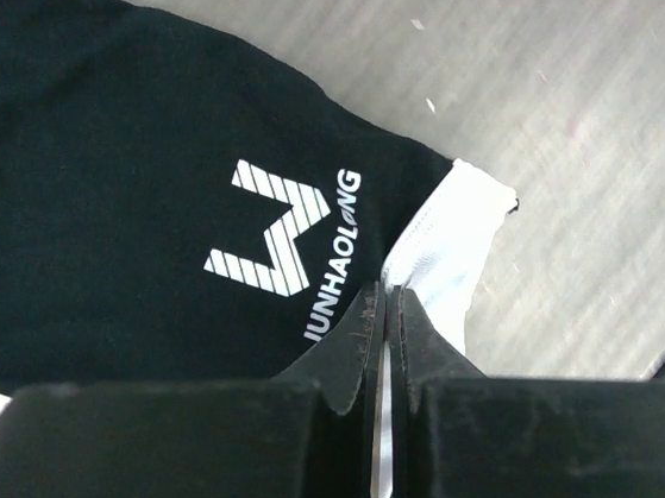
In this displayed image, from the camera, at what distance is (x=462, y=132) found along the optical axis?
0.483ft

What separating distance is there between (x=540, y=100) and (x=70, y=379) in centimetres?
15.8

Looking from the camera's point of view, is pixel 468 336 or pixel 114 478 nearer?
pixel 114 478

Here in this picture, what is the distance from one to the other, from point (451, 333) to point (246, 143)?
8.0 cm

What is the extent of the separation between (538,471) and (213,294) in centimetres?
13.0

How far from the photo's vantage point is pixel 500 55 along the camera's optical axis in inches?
5.68

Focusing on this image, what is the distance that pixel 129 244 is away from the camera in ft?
0.496

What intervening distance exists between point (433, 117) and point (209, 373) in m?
0.099

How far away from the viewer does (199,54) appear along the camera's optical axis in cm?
14.7

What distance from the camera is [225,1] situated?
0.481 feet

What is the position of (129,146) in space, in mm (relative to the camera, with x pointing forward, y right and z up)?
(150, -56, 29)

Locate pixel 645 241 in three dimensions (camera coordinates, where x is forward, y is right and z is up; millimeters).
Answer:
(148, 96, 2)

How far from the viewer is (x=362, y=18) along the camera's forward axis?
5.72 inches

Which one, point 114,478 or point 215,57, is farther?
point 215,57

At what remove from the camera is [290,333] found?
0.151m

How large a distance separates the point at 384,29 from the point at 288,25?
0.027 metres

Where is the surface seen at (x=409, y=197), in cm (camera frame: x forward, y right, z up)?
(14.6, 2.2, 1.5)

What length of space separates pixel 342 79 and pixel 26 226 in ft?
0.319

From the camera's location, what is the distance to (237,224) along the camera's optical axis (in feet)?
0.490

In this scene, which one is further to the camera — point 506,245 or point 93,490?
point 506,245

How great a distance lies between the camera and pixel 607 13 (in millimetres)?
141
